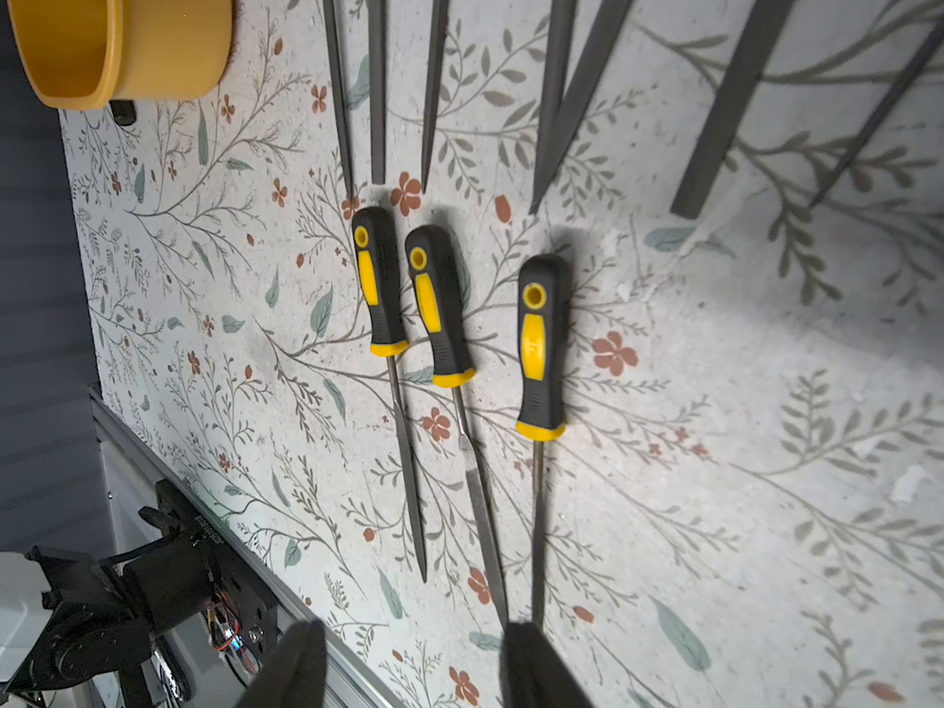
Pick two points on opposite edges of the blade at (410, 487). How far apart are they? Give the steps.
Real size ≈ 11.3 cm
Edge pixels: (391, 356), (424, 581)
Size in the image = sqrt((424 - 391)^2 + (581 - 356)^2) = 227 px
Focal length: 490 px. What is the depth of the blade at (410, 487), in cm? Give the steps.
Distance from the camera = focal length * real size / size in the image = 490 * 11.3 / 227 = 24.4 cm
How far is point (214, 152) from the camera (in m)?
0.305
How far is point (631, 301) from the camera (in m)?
0.158
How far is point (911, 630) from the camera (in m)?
0.129
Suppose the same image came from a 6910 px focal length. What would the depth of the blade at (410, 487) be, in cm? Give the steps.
Distance from the camera = focal length * real size / size in the image = 6910 * 11.3 / 227 = 344.0 cm
